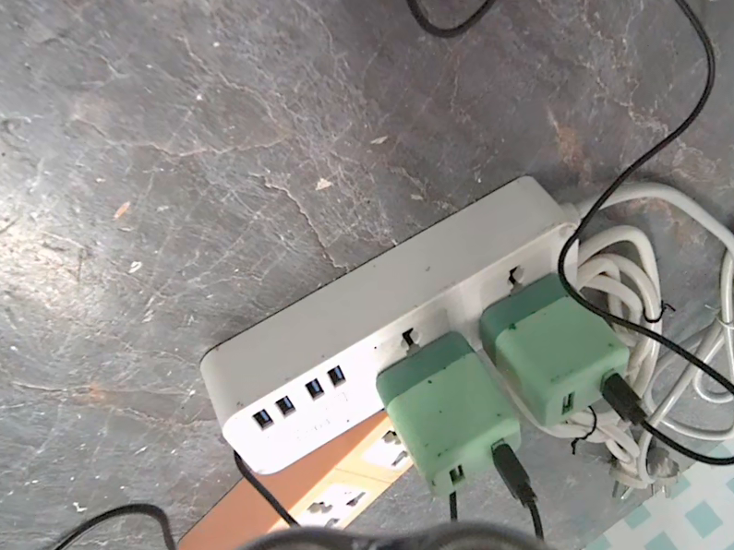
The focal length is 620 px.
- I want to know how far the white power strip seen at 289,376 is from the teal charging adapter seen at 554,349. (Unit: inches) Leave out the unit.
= 4
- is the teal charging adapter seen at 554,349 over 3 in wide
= No
